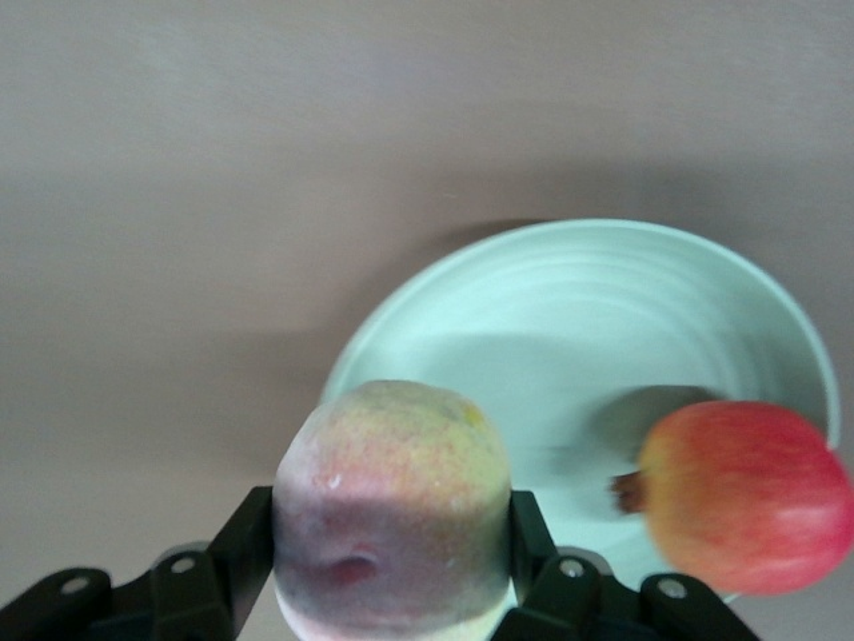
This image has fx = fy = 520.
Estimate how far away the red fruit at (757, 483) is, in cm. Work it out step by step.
Actual span ≈ 7.5 cm
Edges: (670, 564), (817, 430)
Span in pixels = √((817 − 670)² + (564 − 430)²) = 199 px
Depth = focal length × actual span / span in pixels = 520 × 7.5 / 199 = 19.6 cm
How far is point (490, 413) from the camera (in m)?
0.240
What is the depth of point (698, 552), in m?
0.186
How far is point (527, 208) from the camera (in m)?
0.215
